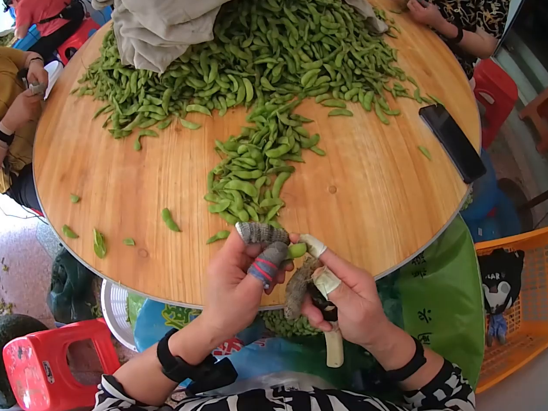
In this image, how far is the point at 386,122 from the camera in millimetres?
429

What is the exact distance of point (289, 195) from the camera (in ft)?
1.273

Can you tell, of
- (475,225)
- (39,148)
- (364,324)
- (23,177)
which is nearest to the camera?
(364,324)

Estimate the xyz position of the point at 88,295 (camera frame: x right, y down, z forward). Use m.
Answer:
(-0.848, 0.400, 0.949)

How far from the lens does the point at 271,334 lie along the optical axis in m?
0.481

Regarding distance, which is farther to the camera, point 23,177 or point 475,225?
point 475,225

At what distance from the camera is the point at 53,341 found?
1.869 feet

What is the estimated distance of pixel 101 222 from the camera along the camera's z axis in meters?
0.375

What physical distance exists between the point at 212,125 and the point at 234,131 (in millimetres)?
40

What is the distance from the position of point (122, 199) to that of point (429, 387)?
1.773ft

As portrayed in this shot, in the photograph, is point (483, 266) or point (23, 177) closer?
point (23, 177)

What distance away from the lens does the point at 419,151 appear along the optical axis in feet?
1.343

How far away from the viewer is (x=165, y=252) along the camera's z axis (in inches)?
14.09

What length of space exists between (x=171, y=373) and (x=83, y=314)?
1.022m

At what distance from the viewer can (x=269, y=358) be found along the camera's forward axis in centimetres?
31.3

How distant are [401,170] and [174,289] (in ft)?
1.303

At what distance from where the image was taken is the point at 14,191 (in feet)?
1.841

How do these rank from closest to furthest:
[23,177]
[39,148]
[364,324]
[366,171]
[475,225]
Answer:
[364,324]
[366,171]
[39,148]
[23,177]
[475,225]

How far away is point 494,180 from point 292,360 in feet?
4.152

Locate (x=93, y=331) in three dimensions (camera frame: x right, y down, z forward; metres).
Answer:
(-0.727, 0.500, 0.801)

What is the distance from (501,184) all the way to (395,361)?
1368 mm

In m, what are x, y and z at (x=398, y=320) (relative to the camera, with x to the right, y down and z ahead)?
(0.249, 0.215, 0.441)

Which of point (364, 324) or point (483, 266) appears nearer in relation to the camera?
point (364, 324)
